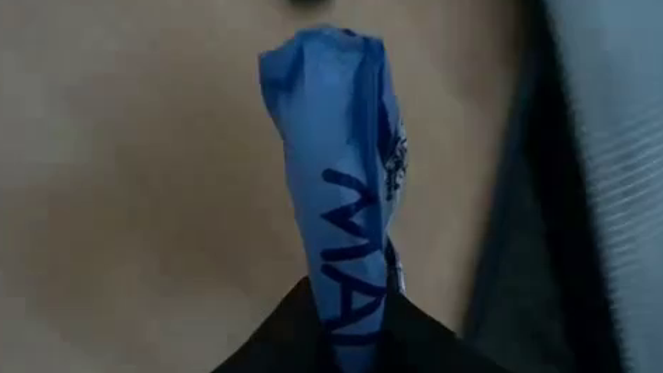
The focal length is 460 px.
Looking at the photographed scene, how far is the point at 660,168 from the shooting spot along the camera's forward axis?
14.4 centimetres

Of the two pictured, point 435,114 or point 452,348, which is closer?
point 452,348

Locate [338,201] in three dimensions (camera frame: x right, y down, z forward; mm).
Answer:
(1, 2, 64)

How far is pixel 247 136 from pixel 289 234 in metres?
0.031

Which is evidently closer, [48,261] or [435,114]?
[48,261]

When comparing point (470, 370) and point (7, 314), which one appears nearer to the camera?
point (470, 370)

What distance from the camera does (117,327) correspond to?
12.0 centimetres

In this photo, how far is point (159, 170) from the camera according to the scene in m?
0.118

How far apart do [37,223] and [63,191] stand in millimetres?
11

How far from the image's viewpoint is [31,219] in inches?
4.34

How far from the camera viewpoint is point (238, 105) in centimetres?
12.2

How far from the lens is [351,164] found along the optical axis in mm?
63

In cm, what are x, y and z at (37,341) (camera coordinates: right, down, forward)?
(-8.0, 4.2, 11.5)

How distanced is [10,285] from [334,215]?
98mm

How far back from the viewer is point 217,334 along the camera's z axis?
0.129 meters

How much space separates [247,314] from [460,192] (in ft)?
0.248

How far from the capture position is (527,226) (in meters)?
0.149
